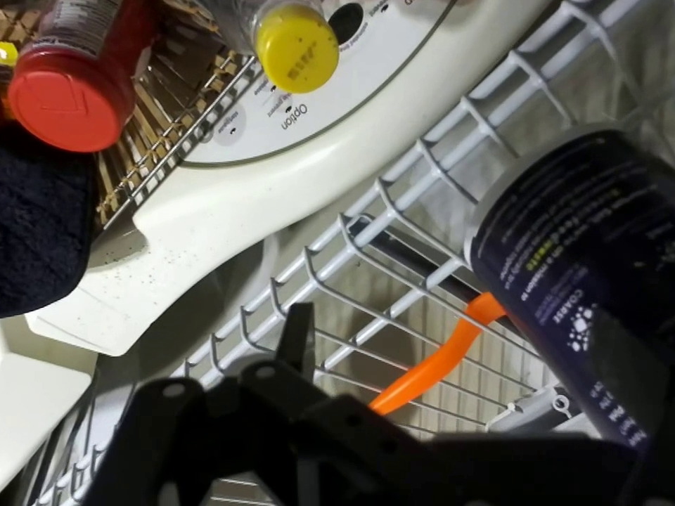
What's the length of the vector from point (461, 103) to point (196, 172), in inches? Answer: ~11.0 in
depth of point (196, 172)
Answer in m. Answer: Somewhere near 0.436 m.
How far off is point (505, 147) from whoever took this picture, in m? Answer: Roughly 0.210 m.
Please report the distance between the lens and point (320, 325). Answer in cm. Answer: Maybe 27.0 cm.
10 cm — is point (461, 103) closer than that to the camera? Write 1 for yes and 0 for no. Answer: 0
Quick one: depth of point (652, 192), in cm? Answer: Roughly 15.2 cm.
